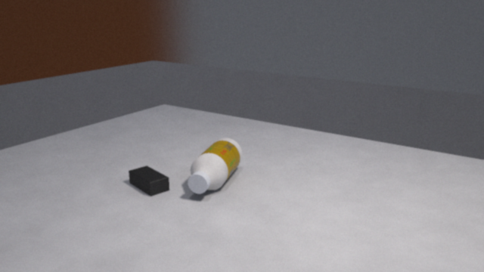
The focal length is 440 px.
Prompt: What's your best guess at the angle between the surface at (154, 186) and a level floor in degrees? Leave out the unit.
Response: 89

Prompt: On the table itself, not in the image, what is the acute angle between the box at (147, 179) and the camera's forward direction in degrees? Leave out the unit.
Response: 41

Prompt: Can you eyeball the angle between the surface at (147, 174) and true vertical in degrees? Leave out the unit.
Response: 90

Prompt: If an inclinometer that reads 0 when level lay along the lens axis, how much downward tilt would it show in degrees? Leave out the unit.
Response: 18

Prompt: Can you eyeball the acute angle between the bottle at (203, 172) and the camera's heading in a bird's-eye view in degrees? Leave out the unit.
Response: 16

